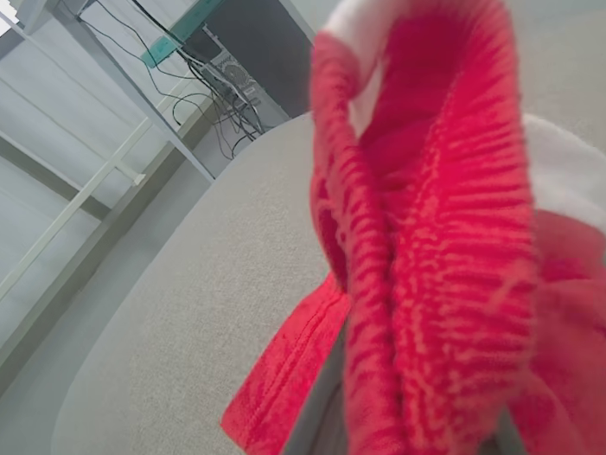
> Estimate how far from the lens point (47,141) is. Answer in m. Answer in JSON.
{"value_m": 1.641}
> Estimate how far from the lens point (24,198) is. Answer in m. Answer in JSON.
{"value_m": 1.642}
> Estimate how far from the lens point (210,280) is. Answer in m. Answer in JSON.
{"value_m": 0.455}
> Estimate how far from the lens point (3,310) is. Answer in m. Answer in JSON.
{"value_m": 1.661}
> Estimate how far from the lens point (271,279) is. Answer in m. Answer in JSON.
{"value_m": 0.365}
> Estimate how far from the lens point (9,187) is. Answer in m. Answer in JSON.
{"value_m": 1.622}
